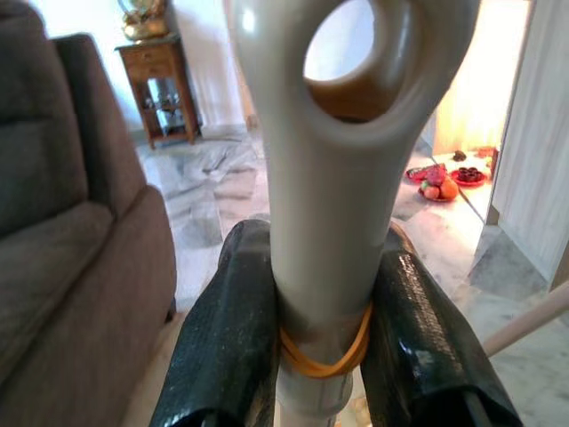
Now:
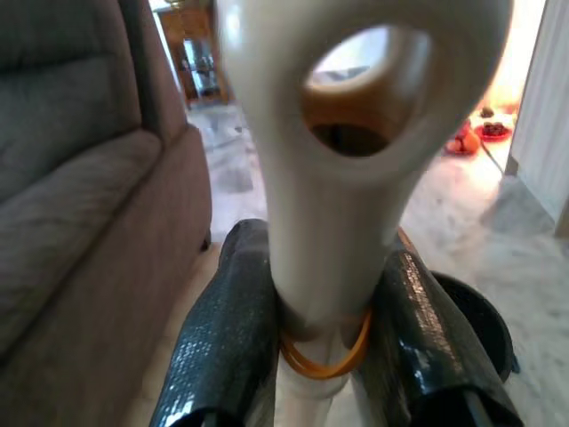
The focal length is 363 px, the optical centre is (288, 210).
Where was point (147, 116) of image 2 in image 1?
[95, 185]
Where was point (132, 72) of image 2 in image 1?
[76, 136]
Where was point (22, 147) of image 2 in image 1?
out of view
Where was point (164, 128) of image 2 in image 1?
[116, 197]
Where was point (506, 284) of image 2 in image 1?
[506, 359]
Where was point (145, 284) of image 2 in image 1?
[87, 401]
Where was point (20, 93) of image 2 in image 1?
out of view
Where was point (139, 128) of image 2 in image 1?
[84, 201]
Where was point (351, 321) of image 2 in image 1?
on the gripper
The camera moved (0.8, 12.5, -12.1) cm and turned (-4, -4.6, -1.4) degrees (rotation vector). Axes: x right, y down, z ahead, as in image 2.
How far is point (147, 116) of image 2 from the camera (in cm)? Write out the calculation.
In image 1: (95, 185)
Lens distortion: small
Without the rotation = (95, 185) rotated by (4, 4.6, 1.4) degrees = (131, 157)
Shift in y = 157 - 116 = 41 px
Pixels from centre = 157 - 210 = -53 px
Depth = (focal length * move down - pixels from centre * move ahead) / shift = (363 * 12.5 - (-53) * (-12.1)) / 41 = (4537.5 - 641.3) / 41 = 3896.2 / 41 = 95.0 cm
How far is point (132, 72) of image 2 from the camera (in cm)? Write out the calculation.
In image 1: (76, 136)
Lens distortion: small
Without the rotation = (76, 136) rotated by (4, 4.6, 1.4) degrees = (112, 108)
Shift in y = 108 - 72 = 36 px
Pixels from centre = 108 - 210 = -102 px
Depth = (focal length * move down - pixels from centre * move ahead) / shift = (363 * 12.5 - (-102) * (-12.1)) / 36 = (4537.5 - 1234.2) / 36 = 3303.3 / 36 = 91.8 cm
